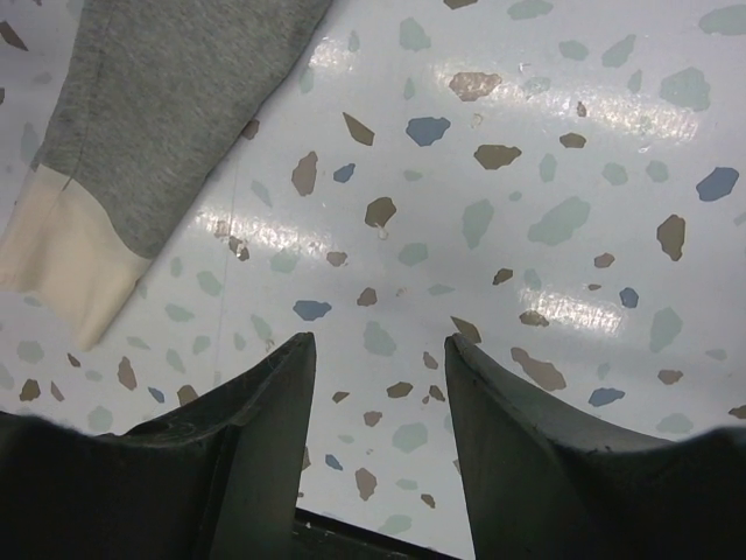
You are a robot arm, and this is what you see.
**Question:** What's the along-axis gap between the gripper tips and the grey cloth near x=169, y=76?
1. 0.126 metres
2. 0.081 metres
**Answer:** 1.

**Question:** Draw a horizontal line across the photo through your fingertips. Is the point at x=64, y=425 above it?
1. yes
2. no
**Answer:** 2.

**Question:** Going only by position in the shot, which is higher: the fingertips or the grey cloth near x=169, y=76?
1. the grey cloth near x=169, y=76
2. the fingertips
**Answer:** 1.

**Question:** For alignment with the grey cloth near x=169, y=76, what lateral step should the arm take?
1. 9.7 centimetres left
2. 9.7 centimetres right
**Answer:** 1.

